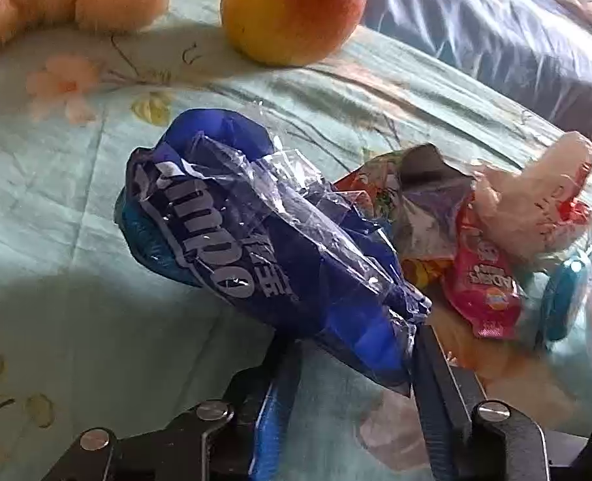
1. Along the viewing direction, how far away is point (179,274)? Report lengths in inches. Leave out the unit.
4.1
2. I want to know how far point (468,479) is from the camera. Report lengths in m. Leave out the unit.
0.061
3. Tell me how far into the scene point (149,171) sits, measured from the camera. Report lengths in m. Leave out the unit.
0.093
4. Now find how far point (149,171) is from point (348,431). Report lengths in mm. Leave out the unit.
100
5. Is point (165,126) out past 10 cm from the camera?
yes
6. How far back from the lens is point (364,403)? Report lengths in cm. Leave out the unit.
13.0
